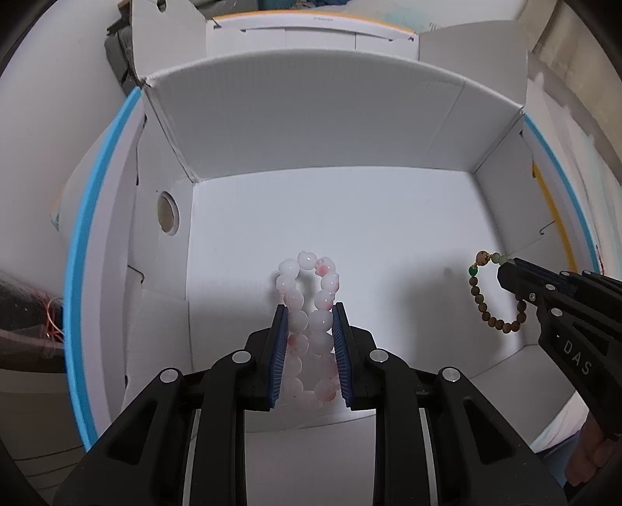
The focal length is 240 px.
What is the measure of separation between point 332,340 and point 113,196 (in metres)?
0.131

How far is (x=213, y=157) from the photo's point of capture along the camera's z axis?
7.19 inches

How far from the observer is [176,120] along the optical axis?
0.135 meters

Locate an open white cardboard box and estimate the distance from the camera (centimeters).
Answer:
(311,129), 17.3 centimeters

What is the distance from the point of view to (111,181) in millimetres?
82

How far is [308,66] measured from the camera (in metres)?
0.119

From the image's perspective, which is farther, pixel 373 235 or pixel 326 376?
pixel 373 235

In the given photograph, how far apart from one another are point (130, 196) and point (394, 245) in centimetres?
19.9

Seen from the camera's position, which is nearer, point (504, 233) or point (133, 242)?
point (133, 242)

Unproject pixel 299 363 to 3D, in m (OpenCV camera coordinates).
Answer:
(-0.005, 0.050, 0.103)

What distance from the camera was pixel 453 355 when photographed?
0.554ft

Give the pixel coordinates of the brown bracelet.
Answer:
(494, 307)

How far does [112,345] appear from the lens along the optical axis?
0.241 feet

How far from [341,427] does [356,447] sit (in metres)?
0.024

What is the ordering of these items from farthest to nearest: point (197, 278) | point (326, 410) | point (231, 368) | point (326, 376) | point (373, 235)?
point (373, 235) > point (197, 278) > point (326, 410) > point (326, 376) > point (231, 368)

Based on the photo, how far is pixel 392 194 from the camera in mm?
217

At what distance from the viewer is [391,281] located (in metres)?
0.188

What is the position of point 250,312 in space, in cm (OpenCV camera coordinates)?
(-4.5, 4.3, 17.4)

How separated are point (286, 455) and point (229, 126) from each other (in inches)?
10.17
